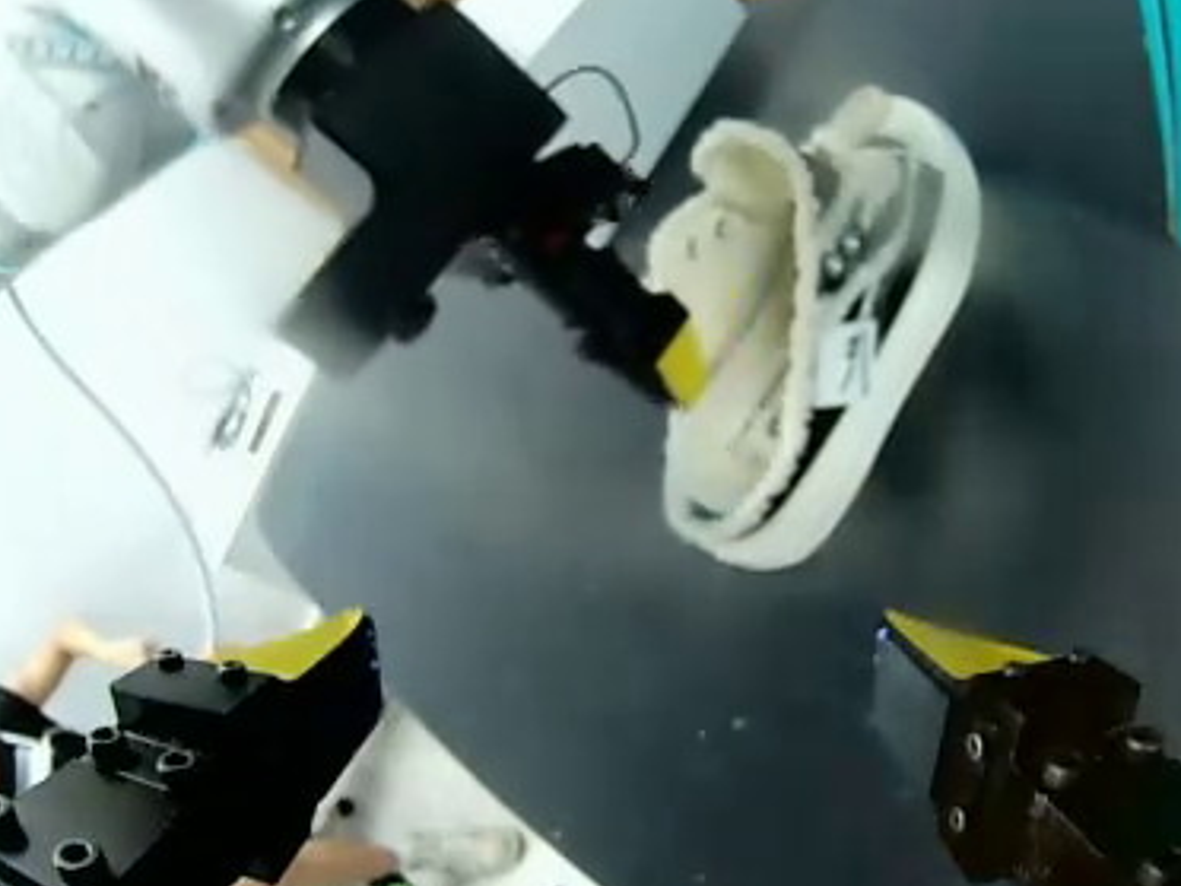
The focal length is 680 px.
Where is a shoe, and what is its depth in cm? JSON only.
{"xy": [823, 258], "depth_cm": 25.3}
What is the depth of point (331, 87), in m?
0.17
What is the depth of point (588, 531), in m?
0.38
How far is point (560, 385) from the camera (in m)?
0.46
